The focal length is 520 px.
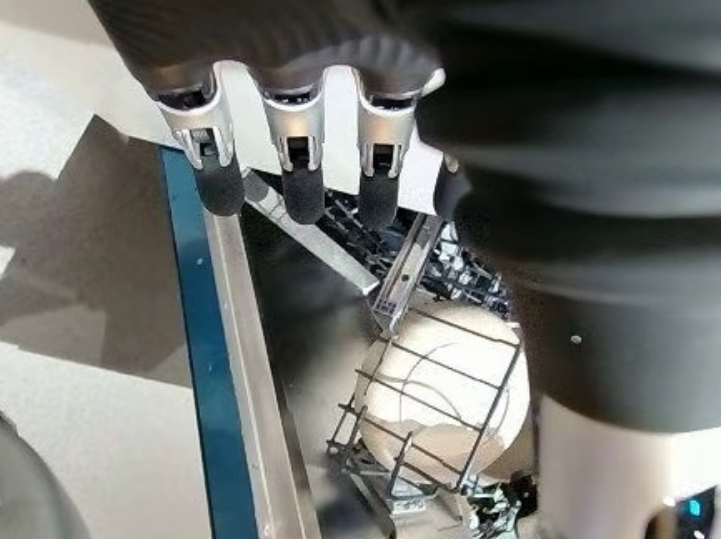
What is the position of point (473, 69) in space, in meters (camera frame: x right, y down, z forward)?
(0.012, -0.022, 0.060)

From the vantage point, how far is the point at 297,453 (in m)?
0.431

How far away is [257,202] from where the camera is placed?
67.4 cm

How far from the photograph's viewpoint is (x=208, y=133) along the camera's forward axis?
13.9 cm

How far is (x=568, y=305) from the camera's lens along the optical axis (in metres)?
0.065

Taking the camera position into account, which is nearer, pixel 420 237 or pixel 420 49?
pixel 420 49

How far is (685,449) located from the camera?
6.9 cm

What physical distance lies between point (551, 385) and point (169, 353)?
94.3 centimetres

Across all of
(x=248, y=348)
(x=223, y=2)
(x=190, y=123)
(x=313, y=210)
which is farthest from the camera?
(x=248, y=348)

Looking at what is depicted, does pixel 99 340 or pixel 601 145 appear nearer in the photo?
pixel 601 145

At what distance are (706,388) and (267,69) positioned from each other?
79 millimetres

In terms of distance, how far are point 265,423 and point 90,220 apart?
0.488 meters

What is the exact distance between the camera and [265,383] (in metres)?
0.451

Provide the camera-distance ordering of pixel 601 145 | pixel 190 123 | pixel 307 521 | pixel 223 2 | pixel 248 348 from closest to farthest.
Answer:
1. pixel 601 145
2. pixel 223 2
3. pixel 190 123
4. pixel 307 521
5. pixel 248 348

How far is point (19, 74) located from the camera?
0.650 m

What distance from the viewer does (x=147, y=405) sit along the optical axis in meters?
0.922

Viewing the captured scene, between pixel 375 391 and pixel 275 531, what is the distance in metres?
0.134

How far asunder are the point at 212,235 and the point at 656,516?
0.506 meters

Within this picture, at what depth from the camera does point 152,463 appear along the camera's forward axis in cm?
97.4

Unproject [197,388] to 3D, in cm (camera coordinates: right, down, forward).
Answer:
(-15.0, 10.9, 46.4)

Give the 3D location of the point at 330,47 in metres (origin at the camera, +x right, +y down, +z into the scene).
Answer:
(-0.005, -0.033, 0.083)

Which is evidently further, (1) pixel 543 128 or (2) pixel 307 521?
(2) pixel 307 521
